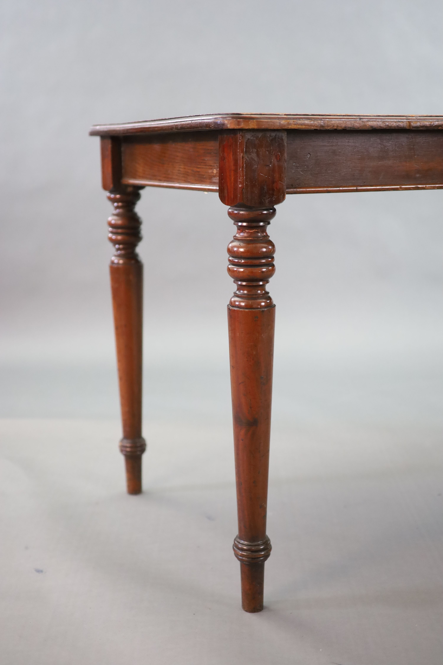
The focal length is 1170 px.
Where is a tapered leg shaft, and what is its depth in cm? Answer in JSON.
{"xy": [251, 388], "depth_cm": 171.7}
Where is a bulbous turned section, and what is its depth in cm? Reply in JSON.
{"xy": [250, 257], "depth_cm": 166.8}
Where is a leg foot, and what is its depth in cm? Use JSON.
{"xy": [252, 586], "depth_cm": 181.4}
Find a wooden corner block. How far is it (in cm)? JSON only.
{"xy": [252, 167], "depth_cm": 163.8}
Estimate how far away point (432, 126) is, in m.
1.760
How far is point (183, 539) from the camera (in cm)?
206.3
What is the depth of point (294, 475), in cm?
232.8
